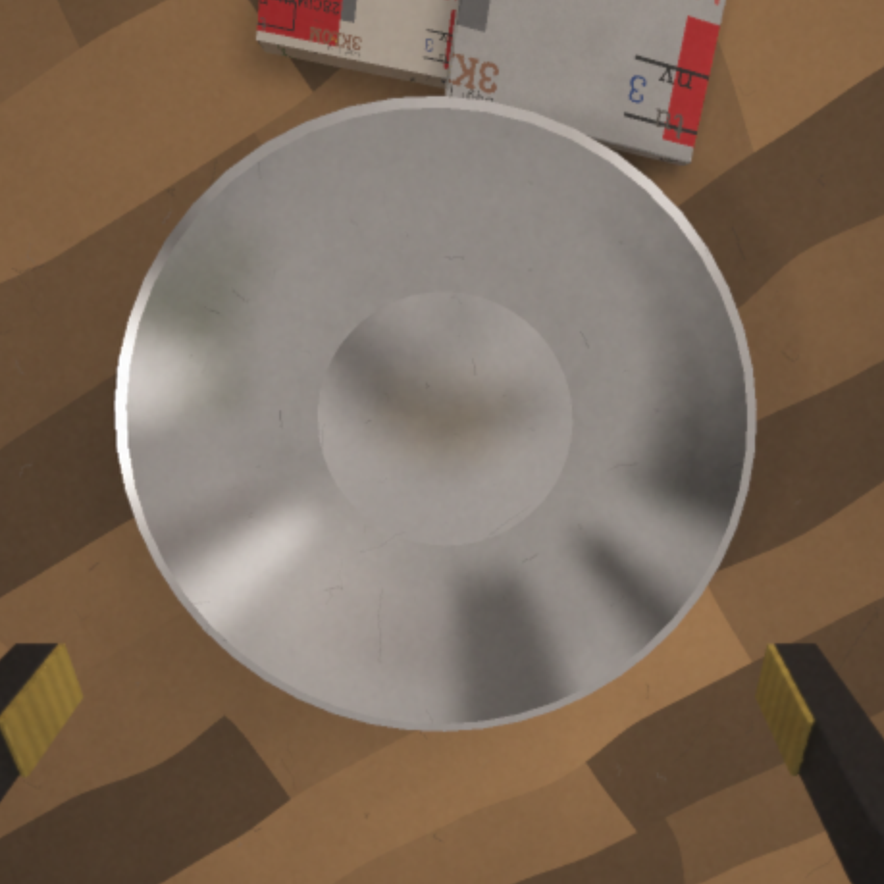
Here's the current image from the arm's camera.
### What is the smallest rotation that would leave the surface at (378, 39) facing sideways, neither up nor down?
Roughly 90 deg.

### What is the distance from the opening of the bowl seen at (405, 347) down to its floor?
Roughly 5.7 centimetres.

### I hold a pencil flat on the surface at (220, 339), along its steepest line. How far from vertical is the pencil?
Roughly 41 deg.

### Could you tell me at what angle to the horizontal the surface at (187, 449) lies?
Roughly 50 deg.

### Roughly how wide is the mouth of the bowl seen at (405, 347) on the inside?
Roughly 20.0 centimetres.

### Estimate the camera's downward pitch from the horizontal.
Roughly 80 deg.

